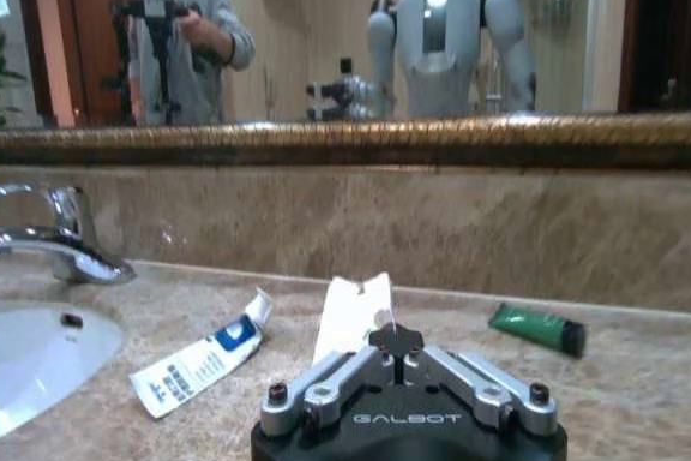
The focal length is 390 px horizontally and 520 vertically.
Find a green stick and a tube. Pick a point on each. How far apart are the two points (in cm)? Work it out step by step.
Green stick: pixel (535, 325), depth ≈ 42.1 cm
Tube: pixel (203, 364), depth ≈ 39.2 cm
Offset in the image plane ≈ 34.7 cm
Depth offset = 42.1 − 39.2 = 2.9 cm
Total distance = √(offset in the image plane² + depth offset²) = √(34.7² + 2.9²) = 34.8 cm
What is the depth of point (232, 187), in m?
0.614
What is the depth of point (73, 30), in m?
2.214
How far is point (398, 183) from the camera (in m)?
0.538
